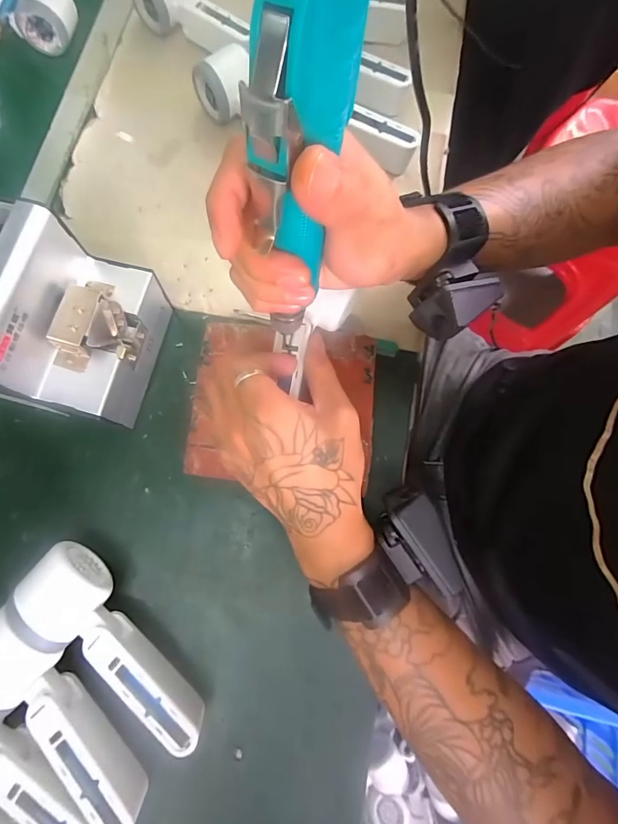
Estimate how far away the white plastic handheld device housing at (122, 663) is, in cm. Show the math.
Endpoints: (35, 566), (203, 721)
Real span ≈ 16.7 cm
Span in the image = sqrt((203 - 35)^2 + (721 - 566)^2) = 229 px
Focal length ≈ 410 px
Depth = focal length * real span / span in the image = 410 * 16.7 / 229 = 29.9 cm
